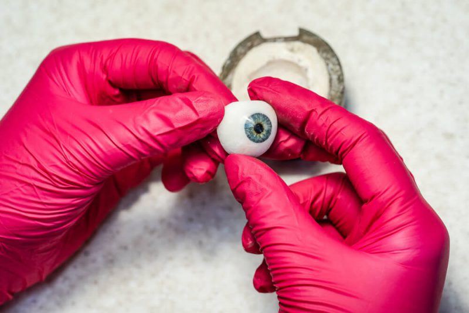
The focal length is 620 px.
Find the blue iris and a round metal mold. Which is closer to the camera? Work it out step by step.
Blue iris: at (258, 128), depth ≈ 24.1 cm
Round metal mold: at (301, 37), depth ≈ 28.7 cm
Comparison: 24.1 < 28.7
Closer to the camera: blue iris
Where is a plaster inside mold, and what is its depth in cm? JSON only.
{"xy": [282, 67], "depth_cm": 29.4}
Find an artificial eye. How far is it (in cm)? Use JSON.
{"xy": [247, 128], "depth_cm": 23.9}
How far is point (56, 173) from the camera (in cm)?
24.6
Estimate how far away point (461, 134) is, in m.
0.292
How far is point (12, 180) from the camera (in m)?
0.249
